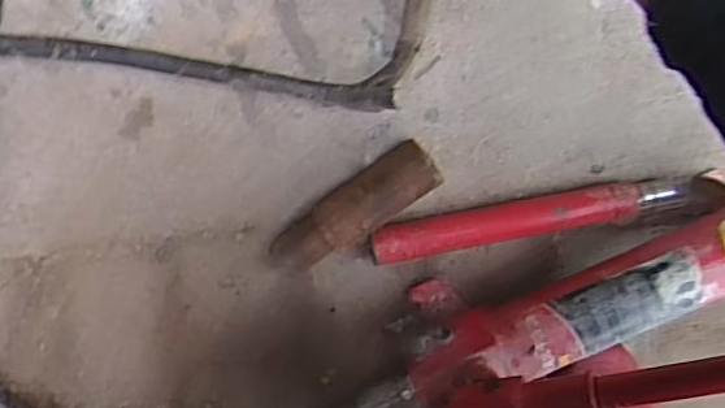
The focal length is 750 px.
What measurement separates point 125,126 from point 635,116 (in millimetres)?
400

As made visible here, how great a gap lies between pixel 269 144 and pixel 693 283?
0.329 m

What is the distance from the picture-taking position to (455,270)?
600 mm

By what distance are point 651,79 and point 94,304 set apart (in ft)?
1.560

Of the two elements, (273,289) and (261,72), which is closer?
(261,72)

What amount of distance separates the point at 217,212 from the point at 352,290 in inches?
4.88

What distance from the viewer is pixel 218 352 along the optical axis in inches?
23.52

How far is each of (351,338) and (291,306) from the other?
0.055 meters

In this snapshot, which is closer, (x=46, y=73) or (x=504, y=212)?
(x=46, y=73)

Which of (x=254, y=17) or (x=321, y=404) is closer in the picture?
(x=254, y=17)

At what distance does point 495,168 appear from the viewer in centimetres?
60.2

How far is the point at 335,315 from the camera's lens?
0.606 meters

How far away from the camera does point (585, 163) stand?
0.614m

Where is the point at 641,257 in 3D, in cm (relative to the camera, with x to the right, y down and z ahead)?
(21.3, 4.1, 57.3)

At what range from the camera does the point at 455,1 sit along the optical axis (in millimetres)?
553

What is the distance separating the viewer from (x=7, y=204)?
564 millimetres

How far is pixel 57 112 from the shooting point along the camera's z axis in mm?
547

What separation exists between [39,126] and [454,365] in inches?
13.71

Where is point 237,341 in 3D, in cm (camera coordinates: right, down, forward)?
(-10.0, 10.9, 59.9)

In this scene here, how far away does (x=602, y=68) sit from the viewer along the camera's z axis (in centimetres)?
58.6

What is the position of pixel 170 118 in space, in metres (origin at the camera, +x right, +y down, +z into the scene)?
(-0.142, -0.063, 0.556)
